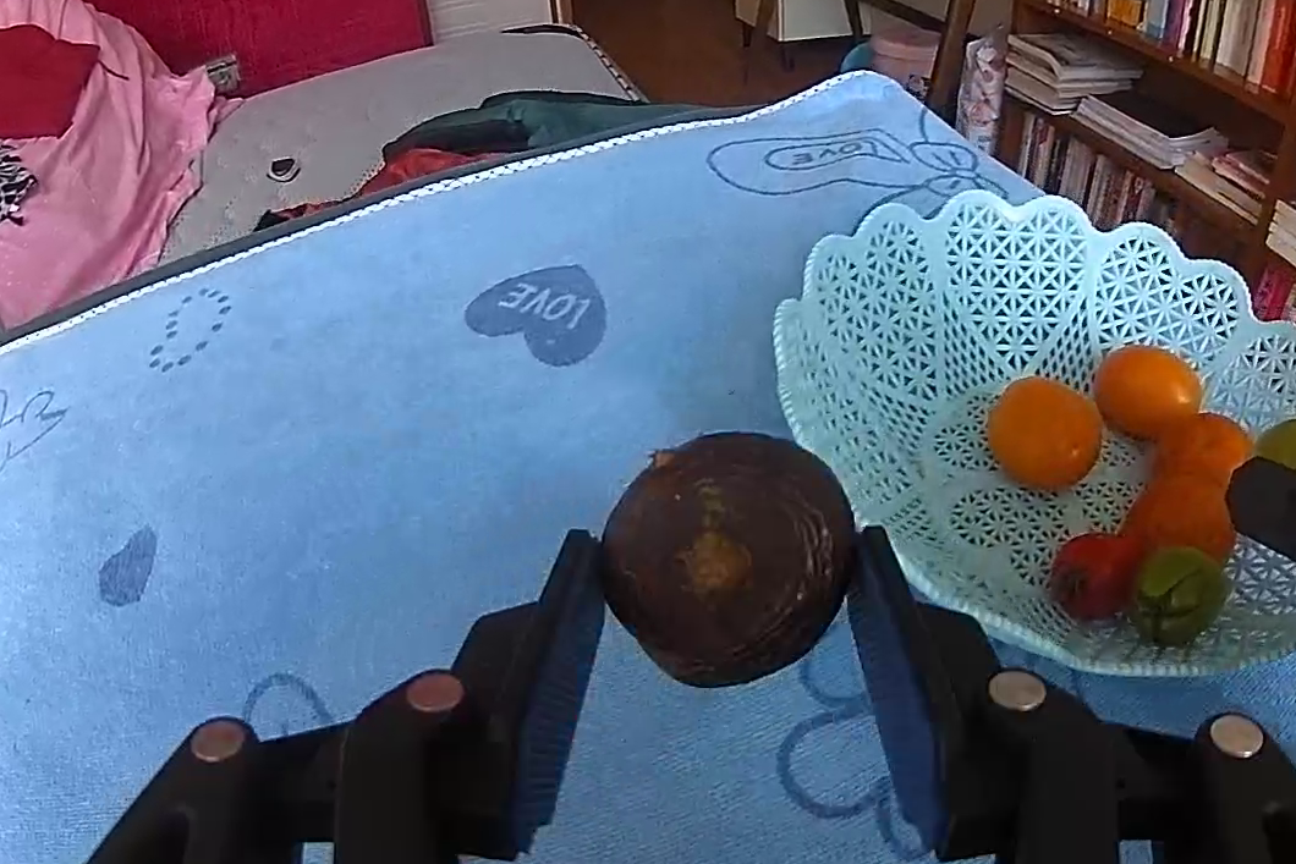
If things can only be pushed rightward in the camera's view, which of the red tomato located at (1089, 577) or the dark brown round fruit located at (730, 544) should be pushed to widen the gap between them?
Answer: the red tomato
Drawing a vertical line through the red tomato located at (1089, 577), how many of the dark brown round fruit located at (730, 544) and the red tomato located at (1089, 577) lie strictly to its left in the picture: one or none?
Answer: one
